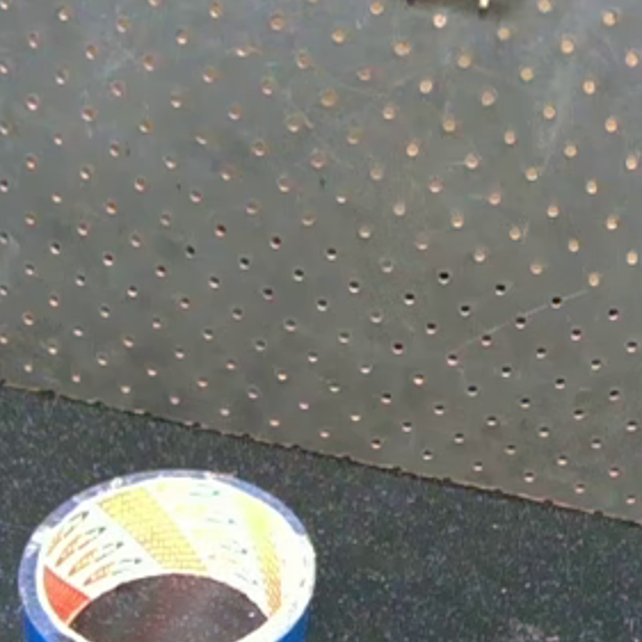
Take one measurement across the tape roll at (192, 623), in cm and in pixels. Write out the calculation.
Physical size ~ 8.0 cm
Endpoints: (26, 623), (305, 623)
Apparent size = 305 - 26 = 279 px
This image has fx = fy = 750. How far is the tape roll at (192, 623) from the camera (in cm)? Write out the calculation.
Depth = focal length * physical size / apparent size = 750 * 8.0 / 279 = 21.5 cm
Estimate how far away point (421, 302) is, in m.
0.339
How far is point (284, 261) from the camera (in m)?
0.340
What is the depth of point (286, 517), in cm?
25.9
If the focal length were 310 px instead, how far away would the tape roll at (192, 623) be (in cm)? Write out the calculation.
Depth = focal length * physical size / apparent size = 310 * 8.0 / 279 = 8.9 cm
